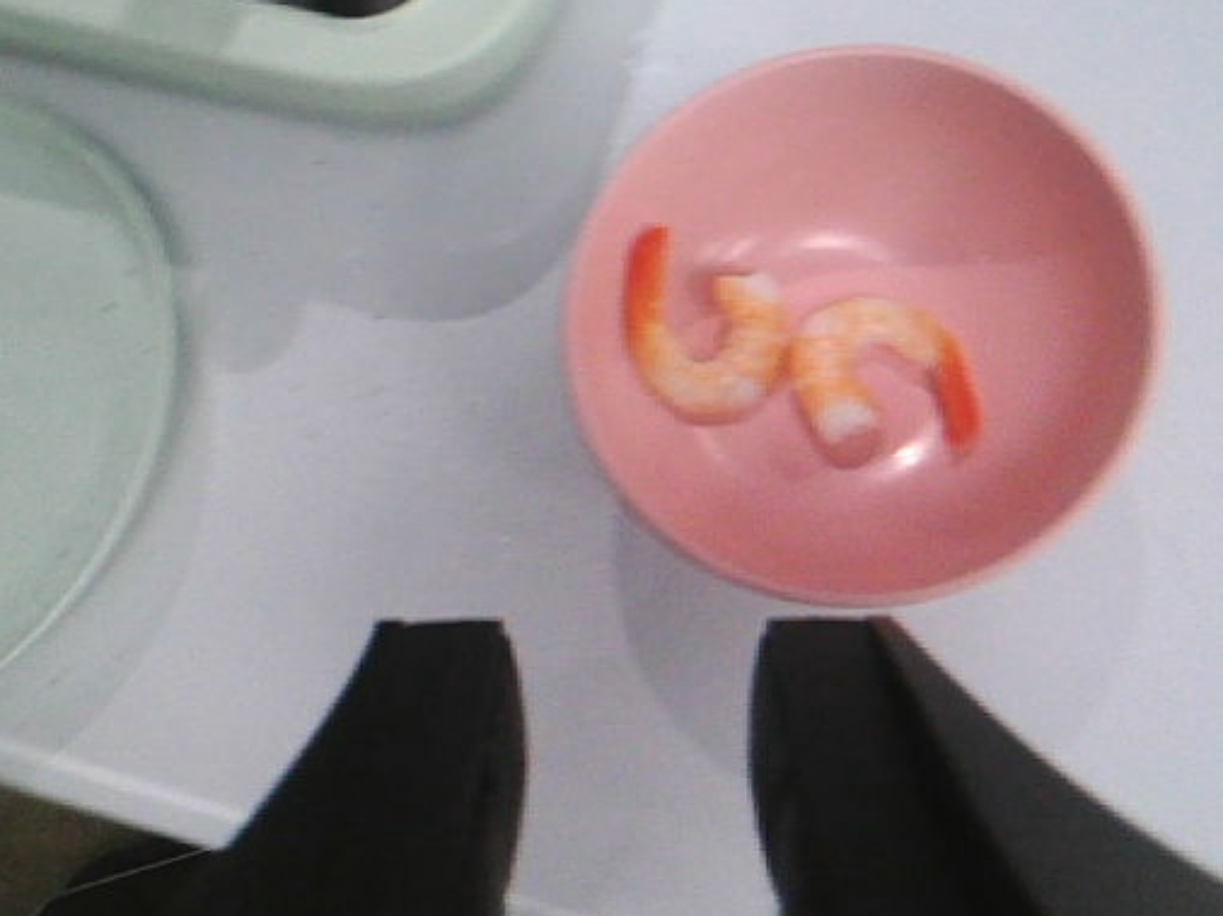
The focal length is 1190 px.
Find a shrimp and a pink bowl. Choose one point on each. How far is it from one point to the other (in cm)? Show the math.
Shrimp: at (726, 385), depth ≈ 31.7 cm
Pink bowl: at (909, 175), depth ≈ 31.6 cm
Offset in the image plane ≈ 7.4 cm
Depth offset = 31.7 − 31.6 = 0.1 cm
Total distance = √(offset in the image plane² + depth offset²) = √(7.4² + 0.1²) = 7.4 cm
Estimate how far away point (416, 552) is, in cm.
32.9
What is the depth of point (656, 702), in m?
0.313
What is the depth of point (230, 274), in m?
0.357
